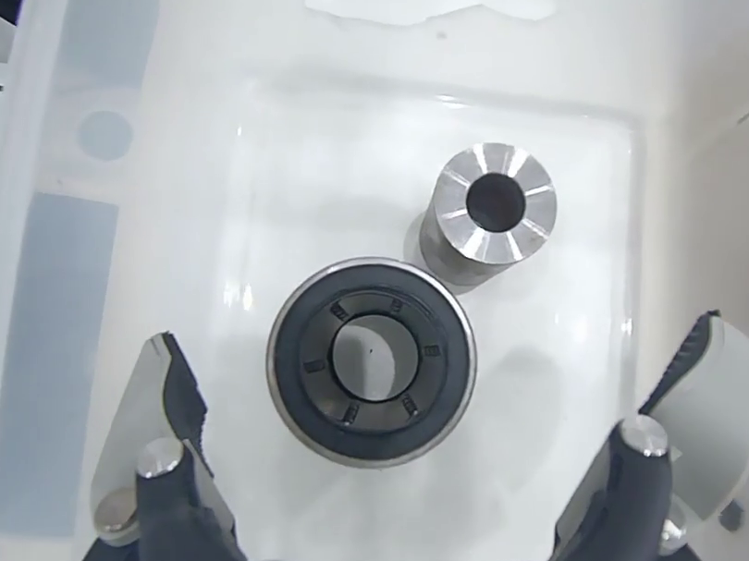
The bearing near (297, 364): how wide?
50 mm
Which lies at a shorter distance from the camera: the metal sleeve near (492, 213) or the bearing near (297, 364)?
the bearing
